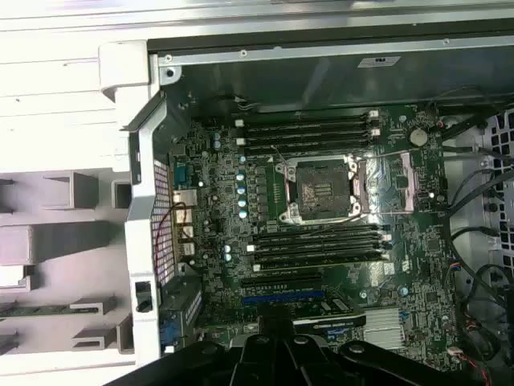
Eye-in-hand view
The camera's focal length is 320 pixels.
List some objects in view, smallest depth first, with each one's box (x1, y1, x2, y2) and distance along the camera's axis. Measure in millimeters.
1. black cable: [446, 170, 514, 219], 294 mm
2. blue expansion slot: [243, 290, 325, 304], 352 mm
3. black RAM slot: [240, 273, 323, 288], 354 mm
4. black RAM slot: [254, 252, 384, 271], 355 mm
5. black RAM slot: [255, 238, 380, 254], 355 mm
6. black RAM slot: [254, 244, 380, 262], 356 mm
7. black cable: [443, 217, 506, 308], 356 mm
8. black RAM slot: [257, 232, 382, 249], 357 mm
9. black RAM slot: [254, 224, 389, 241], 357 mm
10. green computer motherboard: [173, 105, 458, 370], 358 mm
11. black RAM slot: [245, 139, 370, 157], 359 mm
12. black RAM slot: [247, 133, 369, 148], 360 mm
13. black RAM slot: [245, 125, 368, 141], 360 mm
14. black RAM slot: [245, 116, 367, 131], 361 mm
15. black cable: [451, 226, 500, 240], 370 mm
16. black cable: [443, 146, 512, 161], 378 mm

